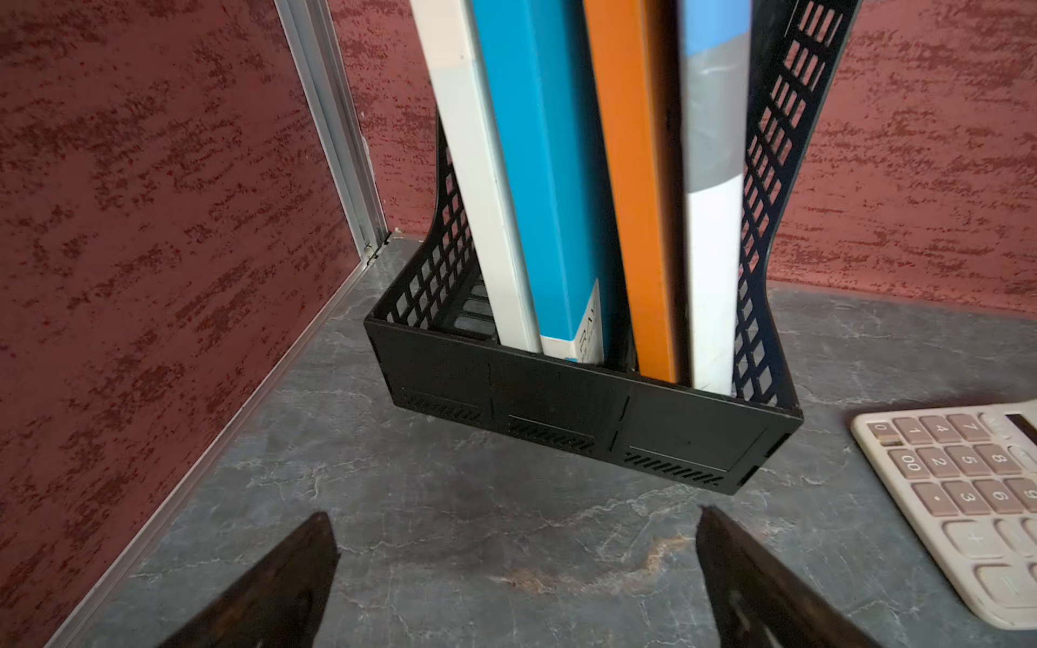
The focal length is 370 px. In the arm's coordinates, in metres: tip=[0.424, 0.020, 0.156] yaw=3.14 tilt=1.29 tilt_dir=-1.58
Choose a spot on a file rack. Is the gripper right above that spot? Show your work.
File rack: pixel (584, 409)
Going straight down, the gripper lands at: (514, 636)
Offset right in the picture ≈ 0.044 m
Offset up in the picture ≈ 0.095 m
Picture right, in the arm's axes = (cos(yaw), sin(yaw)) = (cos(3.14), sin(3.14)) = (-1.000, 0.002)
Picture up, in the arm's axes = (-sin(yaw), cos(yaw)) = (-0.002, -1.000)
Move = offset right × picture right + offset up × picture up = 0.044 × (-1.000, 0.002) + 0.095 × (-0.002, -1.000) = (-0.044, -0.095) m
Goal = tip + move = (0.424, 0.020) + (-0.044, -0.095) = (0.380, -0.075) m
Distance to move = √((-0.044)² + (-0.095)²) = 0.105 m
Lined up (within 0.02 m)? 0.105 ≥ 0.02, so no
